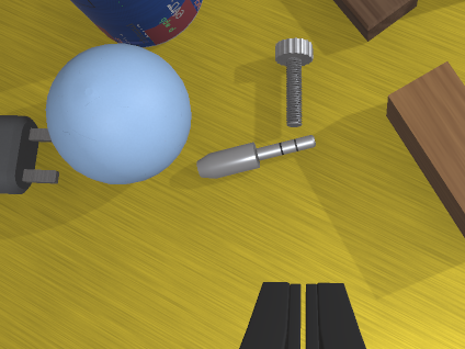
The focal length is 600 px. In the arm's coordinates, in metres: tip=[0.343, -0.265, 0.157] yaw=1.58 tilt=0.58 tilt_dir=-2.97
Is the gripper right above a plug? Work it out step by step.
Plug: at (247, 157)
Where the gripper would land: (338, 309)
Gap right in the image: about -0.043 m
Gap up in the image: about 0.071 m
Image right, in the arm's axes = (cos(yaw), sin(yaw)) = (cos(1.58), sin(1.58)) = (-0.009, 1.000)
Image up, in the arm's axes = (-sin(yaw), cos(yaw)) = (-1.000, -0.009)
Move = gap right * image right + gap up * image up = -0.043 * (-0.009, 1.000) + 0.071 * (-1.000, -0.009) = (-0.071, -0.044) m
New position = tip + move = (0.343, -0.265) + (-0.071, -0.044) = (0.272, -0.309) m
Length of the move = sqrt((-0.071)^2 + (-0.044)^2) = 0.084 m
Lined up (within 0.02 m)? 0.084 >= 0.02, so no
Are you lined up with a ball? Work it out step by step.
Ball: at (118, 113)
Where the gripper would land: (338, 309)
Gap right in the image: about -0.088 m
Gap up in the image: about 0.081 m
Image right, in the arm's axes = (cos(yaw), sin(yaw)) = (cos(1.58), sin(1.58)) = (-0.009, 1.000)
Image up, in the arm's axes = (-sin(yaw), cos(yaw)) = (-1.000, -0.009)
Move = gap right * image right + gap up * image up = -0.088 * (-0.009, 1.000) + 0.081 * (-1.000, -0.009) = (-0.080, -0.089) m
New position = tip + move = (0.343, -0.265) + (-0.080, -0.089) = (0.263, -0.354) m
Length of the move = sqrt((-0.080)^2 + (-0.089)^2) = 0.120 m
Lined up (within 0.02 m)? 0.120 >= 0.02, so no
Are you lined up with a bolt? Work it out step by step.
Bolt: at (294, 62)
Where the gripper would land: (338, 309)
Gap right in the image: about -0.020 m
Gap up in the image: about 0.120 m
Image right, in the arm's axes = (cos(yaw), sin(yaw)) = (cos(1.58), sin(1.58)) = (-0.009, 1.000)
Image up, in the arm's axes = (-sin(yaw), cos(yaw)) = (-1.000, -0.009)
Move = gap right * image right + gap up * image up = -0.020 * (-0.009, 1.000) + 0.120 * (-1.000, -0.009) = (-0.120, -0.021) m
New position = tip + move = (0.343, -0.265) + (-0.120, -0.021) = (0.223, -0.286) m
Length of the move = sqrt((-0.120)^2 + (-0.021)^2) = 0.122 m
Lined up (within 0.02 m)? 0.122 >= 0.02, so no
